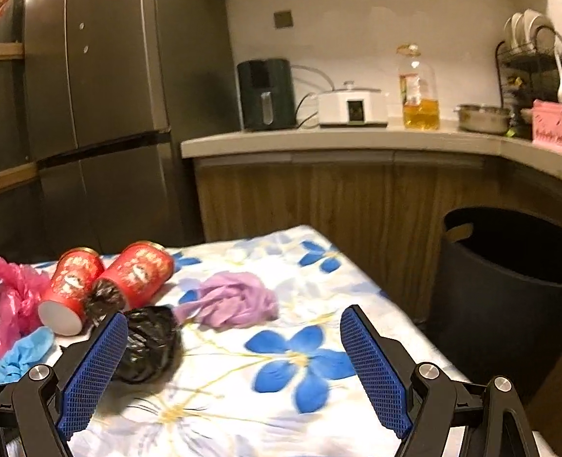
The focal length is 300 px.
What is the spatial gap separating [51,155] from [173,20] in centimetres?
69.3

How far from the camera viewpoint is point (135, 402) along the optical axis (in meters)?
0.173

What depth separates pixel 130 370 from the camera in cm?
17.2

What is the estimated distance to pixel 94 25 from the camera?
0.647m

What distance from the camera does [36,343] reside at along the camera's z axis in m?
0.193

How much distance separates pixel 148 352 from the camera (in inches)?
7.25

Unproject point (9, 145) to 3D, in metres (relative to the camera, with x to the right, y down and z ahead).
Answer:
(-1.186, -0.389, 0.870)

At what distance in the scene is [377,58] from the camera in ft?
3.711

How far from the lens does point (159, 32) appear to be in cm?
70.1

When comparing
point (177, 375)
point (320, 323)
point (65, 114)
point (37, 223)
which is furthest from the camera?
point (37, 223)

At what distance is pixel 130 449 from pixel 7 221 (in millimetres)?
1324

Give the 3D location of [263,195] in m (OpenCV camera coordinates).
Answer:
(-0.053, -0.101, 0.892)

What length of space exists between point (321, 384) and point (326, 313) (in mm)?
101

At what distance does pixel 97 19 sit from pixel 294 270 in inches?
38.04

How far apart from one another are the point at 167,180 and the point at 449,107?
4.057 feet

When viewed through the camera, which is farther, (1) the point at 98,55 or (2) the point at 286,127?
(2) the point at 286,127

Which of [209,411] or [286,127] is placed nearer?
[209,411]

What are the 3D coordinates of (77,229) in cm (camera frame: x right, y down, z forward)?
(-78.4, 0.0, 95.9)

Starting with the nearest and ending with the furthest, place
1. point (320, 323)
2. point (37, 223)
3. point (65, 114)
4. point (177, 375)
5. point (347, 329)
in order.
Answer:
point (347, 329)
point (177, 375)
point (320, 323)
point (65, 114)
point (37, 223)

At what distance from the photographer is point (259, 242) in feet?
1.660

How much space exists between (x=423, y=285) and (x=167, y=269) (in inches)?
32.74

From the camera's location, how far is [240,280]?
28.9 centimetres

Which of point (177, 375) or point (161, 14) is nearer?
point (177, 375)
